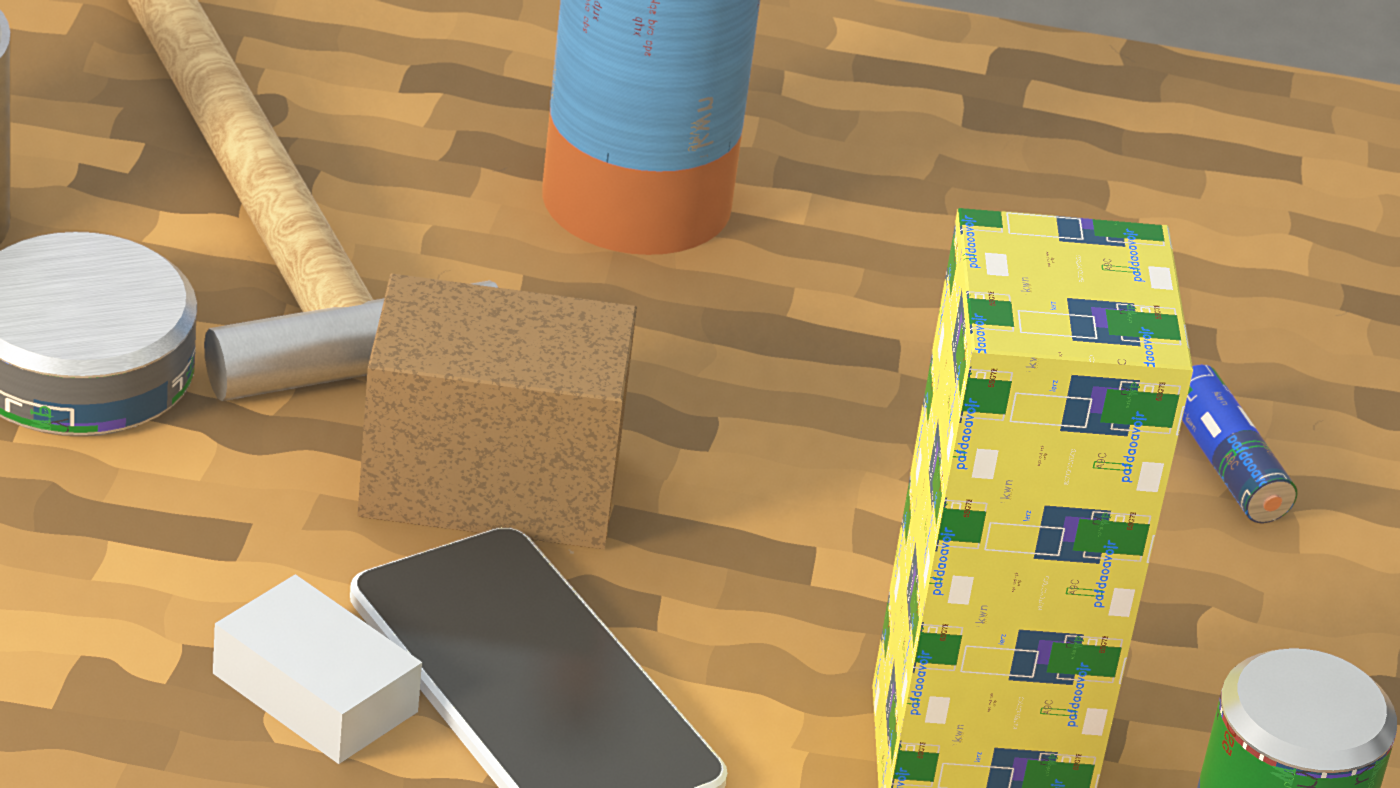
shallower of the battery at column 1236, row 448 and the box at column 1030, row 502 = The box.
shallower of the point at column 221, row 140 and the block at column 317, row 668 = The block at column 317, row 668.
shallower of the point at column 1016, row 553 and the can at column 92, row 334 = The point at column 1016, row 553.
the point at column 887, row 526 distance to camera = 1.44 m.
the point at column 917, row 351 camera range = 1.53 m.
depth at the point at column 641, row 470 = 1.45 m.
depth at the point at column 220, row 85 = 1.57 m.
